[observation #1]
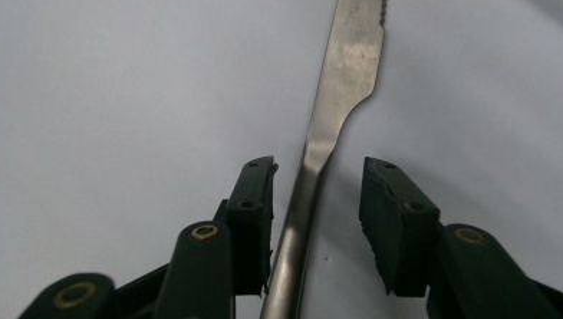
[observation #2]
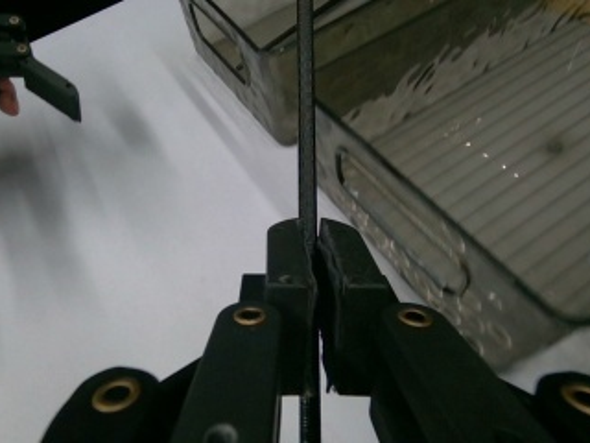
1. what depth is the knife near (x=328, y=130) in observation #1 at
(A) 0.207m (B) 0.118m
B
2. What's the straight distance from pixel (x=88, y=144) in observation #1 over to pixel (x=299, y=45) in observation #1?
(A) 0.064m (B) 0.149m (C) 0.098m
C
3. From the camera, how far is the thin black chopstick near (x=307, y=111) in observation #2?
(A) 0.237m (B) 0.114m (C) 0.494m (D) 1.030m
B
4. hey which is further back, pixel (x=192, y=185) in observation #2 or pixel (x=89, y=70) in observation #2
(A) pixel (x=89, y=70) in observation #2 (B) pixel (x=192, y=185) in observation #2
A
